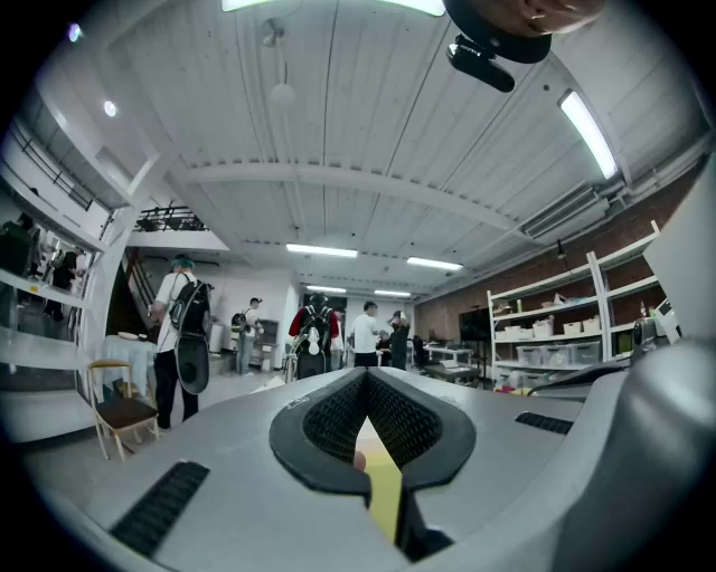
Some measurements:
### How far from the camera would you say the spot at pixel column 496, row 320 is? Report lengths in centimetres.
about 277.0 cm

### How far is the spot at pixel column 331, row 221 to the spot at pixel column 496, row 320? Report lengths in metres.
about 3.567 m

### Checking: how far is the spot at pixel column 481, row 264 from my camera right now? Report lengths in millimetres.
about 3835 mm

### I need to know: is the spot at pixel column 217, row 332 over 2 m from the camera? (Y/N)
Y

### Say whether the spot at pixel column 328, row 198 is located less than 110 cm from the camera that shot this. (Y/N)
N

